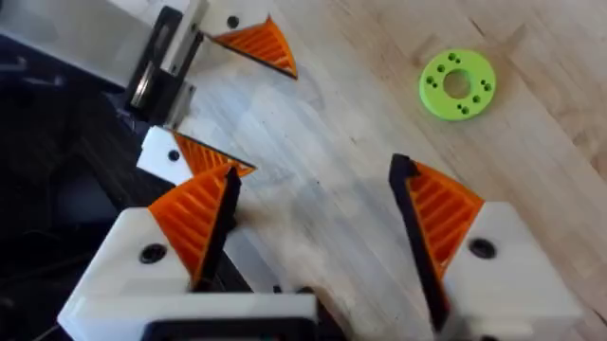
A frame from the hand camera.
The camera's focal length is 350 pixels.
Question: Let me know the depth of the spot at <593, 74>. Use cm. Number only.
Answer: 44.1

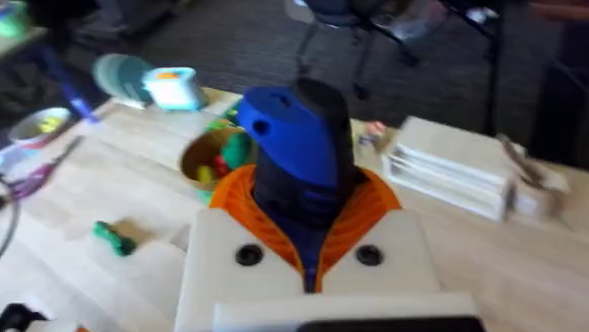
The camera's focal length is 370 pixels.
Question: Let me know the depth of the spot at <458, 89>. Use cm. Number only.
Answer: 191.0

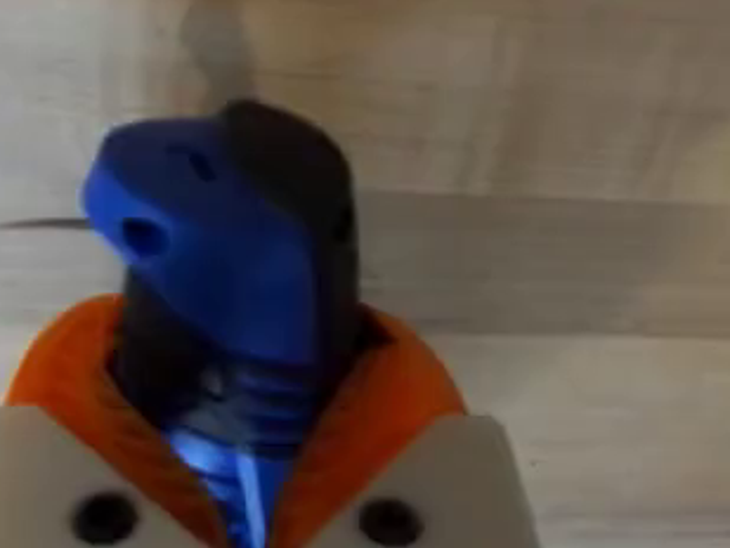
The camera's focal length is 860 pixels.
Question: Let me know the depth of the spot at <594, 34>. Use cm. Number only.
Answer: 22.8

